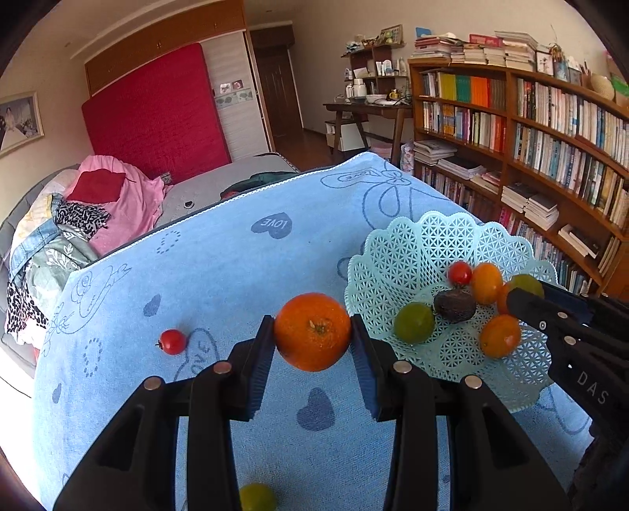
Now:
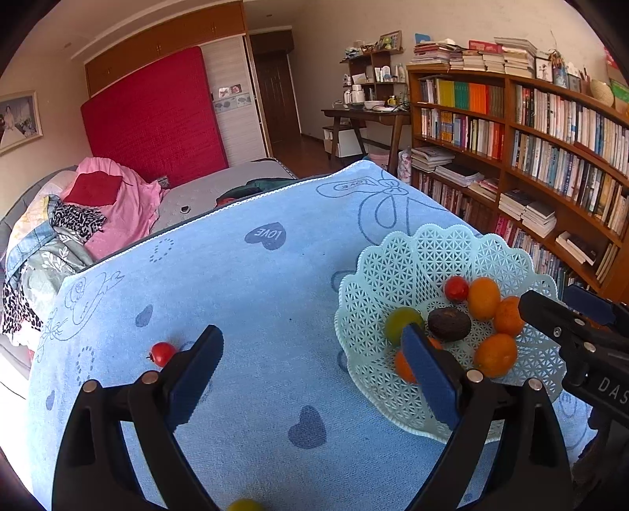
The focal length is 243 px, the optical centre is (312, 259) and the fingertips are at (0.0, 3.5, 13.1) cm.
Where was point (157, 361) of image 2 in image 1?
[166, 348]
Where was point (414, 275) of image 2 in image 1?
[418, 260]
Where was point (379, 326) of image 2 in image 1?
[386, 306]
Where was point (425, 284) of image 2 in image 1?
[429, 269]
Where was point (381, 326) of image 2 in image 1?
[387, 307]
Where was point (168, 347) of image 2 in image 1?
[178, 334]
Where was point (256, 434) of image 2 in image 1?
[264, 418]
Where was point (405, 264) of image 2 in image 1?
[410, 249]
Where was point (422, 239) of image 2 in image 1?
[425, 225]
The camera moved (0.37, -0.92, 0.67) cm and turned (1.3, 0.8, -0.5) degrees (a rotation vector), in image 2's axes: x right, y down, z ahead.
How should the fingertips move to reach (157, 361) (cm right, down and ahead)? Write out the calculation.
Same point in image 1: (166, 348)
Lens distortion: too large to triangulate
Depth by eye ~ 19.7 cm
Right of the camera ~ -16.1 cm
Down from the camera ~ 10.5 cm
From the fingertips = (right, down, depth) - fingertips = (-16.1, 10.5, 19.7) - (0.0, 3.5, 13.1) = (-16.1, 7.0, 6.6) cm
Between the fingers? no
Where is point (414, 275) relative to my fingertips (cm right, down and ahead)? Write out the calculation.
Same point in image 1: (418, 260)
Lens distortion: small
With the camera's turn undone = (418, 260) rotated by (-1.3, -0.8, 0.5) degrees = (414, 266)
Parallax in y = 266 - 275 = -9 px, too small to triangulate
Depth by eye ~ 23.9 cm
Right of the camera ~ 10.8 cm
Down from the camera ~ 1.6 cm
From the fingertips = (right, down, depth) - fingertips = (10.8, 1.6, 23.9) - (0.0, 3.5, 13.1) = (10.8, -1.9, 10.8) cm
Between the fingers? no
